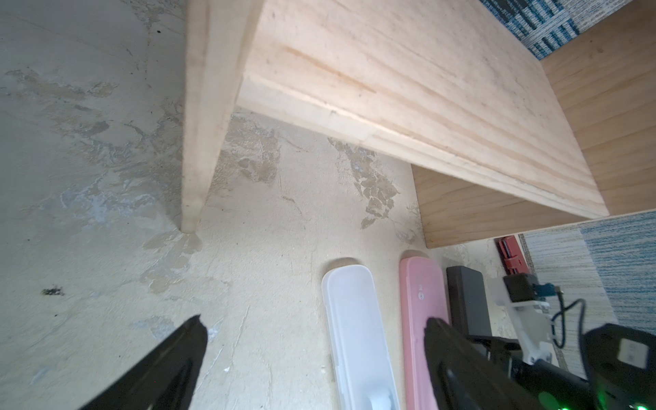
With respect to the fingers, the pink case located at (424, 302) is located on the right.
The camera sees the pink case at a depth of 0.352 metres.
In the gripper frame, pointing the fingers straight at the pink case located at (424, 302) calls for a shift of 0.165 metres to the right and 0.203 metres down.
